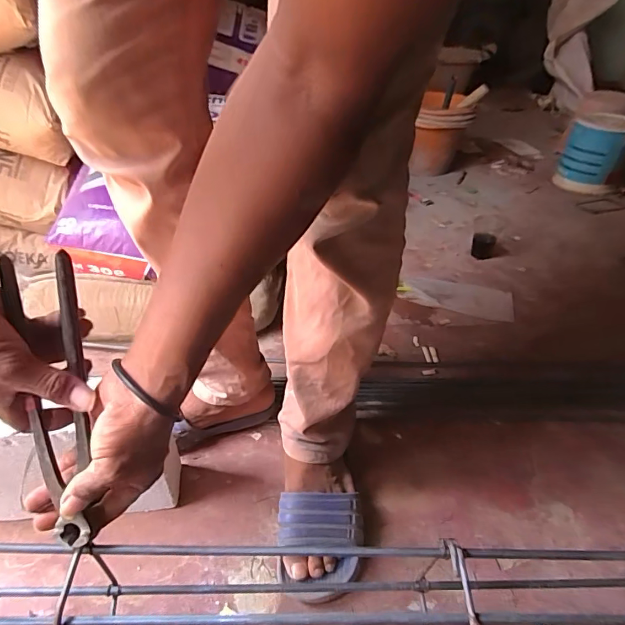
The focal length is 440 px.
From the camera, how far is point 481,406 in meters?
0.777

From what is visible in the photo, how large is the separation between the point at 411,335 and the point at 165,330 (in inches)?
27.02

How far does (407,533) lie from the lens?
56.3 centimetres

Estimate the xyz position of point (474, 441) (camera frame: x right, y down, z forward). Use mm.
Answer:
(266, 218, 713)

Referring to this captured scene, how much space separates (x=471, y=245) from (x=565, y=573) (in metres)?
0.849

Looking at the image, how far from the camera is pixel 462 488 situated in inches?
24.78

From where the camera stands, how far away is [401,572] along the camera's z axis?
52.1 centimetres

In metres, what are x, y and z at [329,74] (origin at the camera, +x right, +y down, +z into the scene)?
(0.008, -0.124, 0.258)

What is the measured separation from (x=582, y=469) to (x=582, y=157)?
125.3cm

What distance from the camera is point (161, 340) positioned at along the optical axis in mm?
299

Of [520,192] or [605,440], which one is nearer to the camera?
[605,440]

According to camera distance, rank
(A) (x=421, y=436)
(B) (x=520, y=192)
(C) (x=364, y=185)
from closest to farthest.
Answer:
(C) (x=364, y=185) → (A) (x=421, y=436) → (B) (x=520, y=192)

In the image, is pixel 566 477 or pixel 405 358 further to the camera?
pixel 405 358

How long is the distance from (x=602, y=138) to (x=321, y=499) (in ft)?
5.257

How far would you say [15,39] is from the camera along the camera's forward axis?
0.792 meters

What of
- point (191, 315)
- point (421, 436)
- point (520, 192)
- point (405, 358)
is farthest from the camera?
point (520, 192)

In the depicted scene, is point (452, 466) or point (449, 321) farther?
point (449, 321)

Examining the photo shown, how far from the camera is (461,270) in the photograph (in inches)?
45.48

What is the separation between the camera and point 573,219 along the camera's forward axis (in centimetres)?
140.5

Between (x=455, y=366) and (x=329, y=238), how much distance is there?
0.570m

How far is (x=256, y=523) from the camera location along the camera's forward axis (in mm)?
571

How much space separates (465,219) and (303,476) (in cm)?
104.3

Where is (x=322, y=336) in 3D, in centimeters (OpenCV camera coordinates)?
(1.0, 2.9, 45.8)
